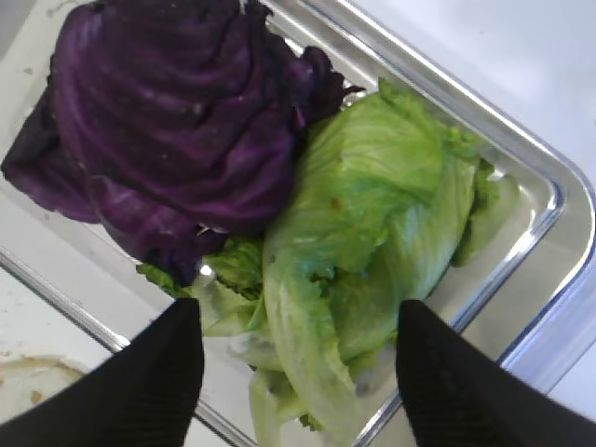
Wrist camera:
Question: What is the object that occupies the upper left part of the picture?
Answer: It is purple cabbage.

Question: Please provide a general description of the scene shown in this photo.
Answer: A metal tray holding leafy green lettuce and purple cabbage rests on a pale surface. Two dark, blurred gripper fingers are visible along the bottom edge of the view, and part of a pale, rounded object appears in the lower left corner.

Question: Let me know the depth of the lettuce seen at (382,206). [inches]
Answer: 5.9

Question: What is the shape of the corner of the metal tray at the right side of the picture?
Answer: The corner of the tray is rounded.

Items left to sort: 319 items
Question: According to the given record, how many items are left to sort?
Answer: There are 319 items left to sort.

